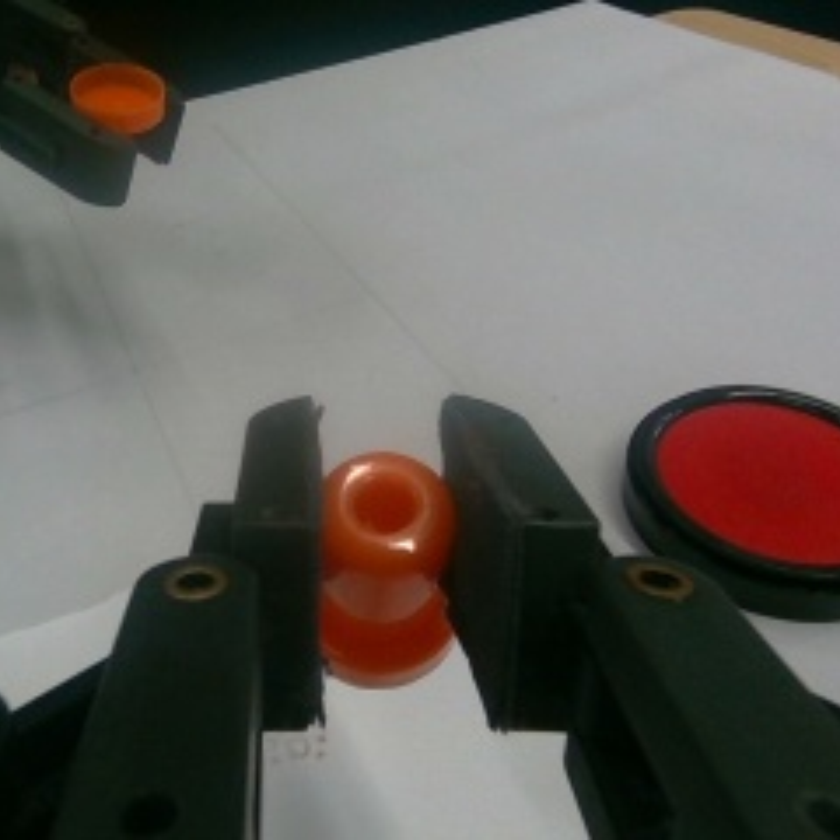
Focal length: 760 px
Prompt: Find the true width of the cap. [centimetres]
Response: 2.7 cm.

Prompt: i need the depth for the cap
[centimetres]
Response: 21.7 cm.

